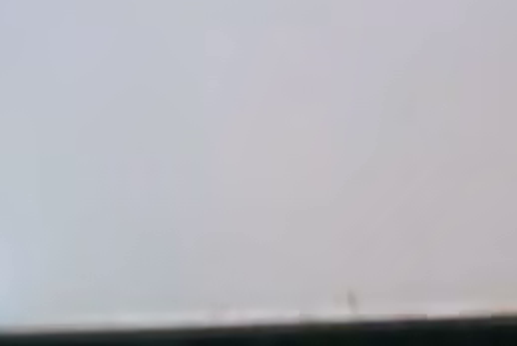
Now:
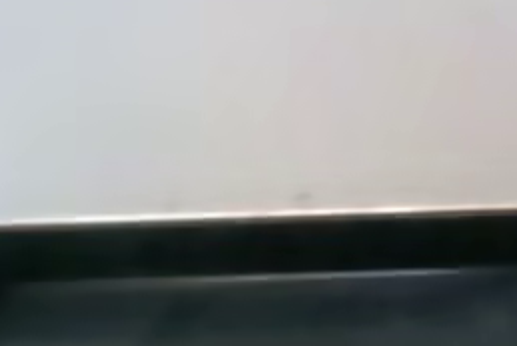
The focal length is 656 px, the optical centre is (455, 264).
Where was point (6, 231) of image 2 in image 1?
[51, 334]
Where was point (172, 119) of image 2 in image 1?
[220, 224]
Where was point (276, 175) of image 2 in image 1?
[326, 278]
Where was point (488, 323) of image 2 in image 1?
out of view
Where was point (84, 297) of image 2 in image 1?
out of view
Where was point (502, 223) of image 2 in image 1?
out of view
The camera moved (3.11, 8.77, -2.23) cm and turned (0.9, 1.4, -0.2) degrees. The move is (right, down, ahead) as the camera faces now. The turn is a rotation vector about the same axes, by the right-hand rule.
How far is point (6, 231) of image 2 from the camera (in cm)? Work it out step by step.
Same point in image 1: (51, 334)
Lens distortion: small
Without the rotation = (51, 334) rotated by (-0.9, -1.4, 0.2) degrees = (28, 344)
Disparity in y = 344 − 231 = 113 px
Pixels from centre = 344 − 264 = 80 px
Depth = (focal length × move down − pixels from centre × move ahead) ÷ disparity = (656 × 8.77 − 80 × (-2.23)) ÷ 113 = (5753.12 − (-178.4)) ÷ 113 = 5931.52 ÷ 113 = 52.5 cm
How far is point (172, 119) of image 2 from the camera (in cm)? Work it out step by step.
Same point in image 1: (220, 224)
Lens distortion: small
Without the rotation = (220, 224) rotated by (-0.9, -1.4, 0.2) degrees = (202, 233)
Disparity in y = 233 − 119 = 114 px
Pixels from centre = 233 − 264 = -31 px
Depth = (focal length × move down − pixels from centre × move ahead) ÷ disparity = (656 × 8.77 − (-31) × (-2.23)) ÷ 114 = (5753.12 − 69.13) ÷ 114 = 5683.99 ÷ 114 = 49.9 cm
